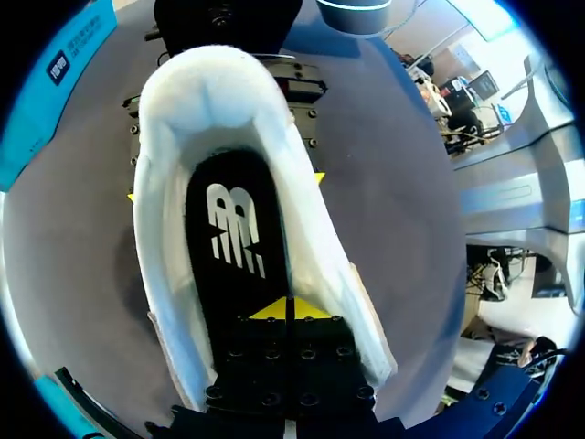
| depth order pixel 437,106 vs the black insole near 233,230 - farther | Pixel 437,106 |
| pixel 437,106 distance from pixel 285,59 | 216.0 cm |
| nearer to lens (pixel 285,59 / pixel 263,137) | Pixel 263,137 |
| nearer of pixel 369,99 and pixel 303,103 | Pixel 303,103 |
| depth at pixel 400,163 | 20.6 cm |
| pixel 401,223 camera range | 19.6 cm |
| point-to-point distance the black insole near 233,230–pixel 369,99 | 24.2 cm |
